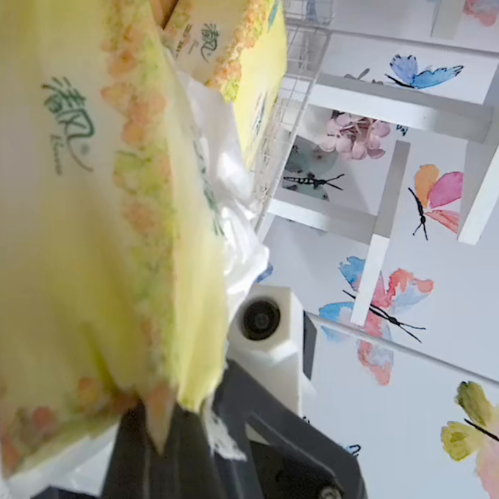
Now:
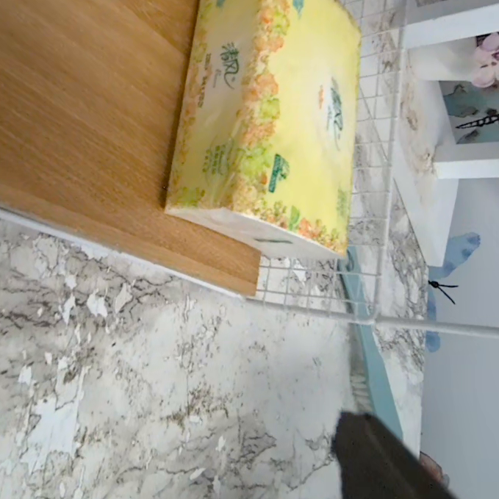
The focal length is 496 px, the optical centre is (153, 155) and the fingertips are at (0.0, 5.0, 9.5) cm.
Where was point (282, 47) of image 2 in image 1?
[252, 47]
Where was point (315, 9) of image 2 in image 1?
[276, 32]
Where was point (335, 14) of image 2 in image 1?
[283, 43]
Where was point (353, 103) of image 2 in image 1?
[266, 119]
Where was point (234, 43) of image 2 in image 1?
[217, 26]
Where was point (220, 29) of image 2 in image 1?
[206, 9]
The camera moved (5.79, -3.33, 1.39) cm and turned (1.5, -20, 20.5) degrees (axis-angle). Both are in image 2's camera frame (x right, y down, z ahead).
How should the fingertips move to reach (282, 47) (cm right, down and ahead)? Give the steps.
In image 1: (252, 47)
Lens distortion: small
With the camera's turn undone = (252, 47) rotated by (-1.5, 20, -20.5) degrees = (398, -17)
Parallax in x = 398 − 282 = 116 px
Pixels from centre = 398 − 153 = 245 px
Depth = (focal length × move right − pixels from centre × move ahead) ÷ parallax = (496 × 5.79 − 245 × 1.39) ÷ 116 = (2871.84 − 340.55) ÷ 116 = 2531.29 ÷ 116 = 21.8 cm
Right of the camera ≈ 5.7 cm
Down from the camera ≈ -4.5 cm
From the fingertips = (right, down, depth) − fingertips = (5.7, -4.5, 21.8) − (0.0, 5.0, 9.5) = (5.7, -9.5, 12.3) cm
Between the fingers? no
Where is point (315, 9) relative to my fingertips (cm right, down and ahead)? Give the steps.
In image 1: (276, 32)
Lens distortion: small
With the camera's turn undone = (276, 32) rotated by (-1.5, 20, -20.5) degrees = (420, -45)
Parallax in x = 420 − 315 = 105 px
Pixels from centre = 420 − 153 = 267 px
Depth = (focal length × move right − pixels from centre × move ahead) ÷ parallax = (496 × 5.79 − 267 × 1.39) ÷ 105 = (2871.84 − 371.13) ÷ 105 = 2500.71 ÷ 105 = 23.8 cm
Right of the camera ≈ 7.8 cm
Down from the camera ≈ -6.6 cm
From the fingertips = (right, down, depth) − fingertips = (7.8, -6.6, 23.8) − (0.0, 5.0, 9.5) = (7.8, -11.6, 14.3) cm
Between the fingers? no
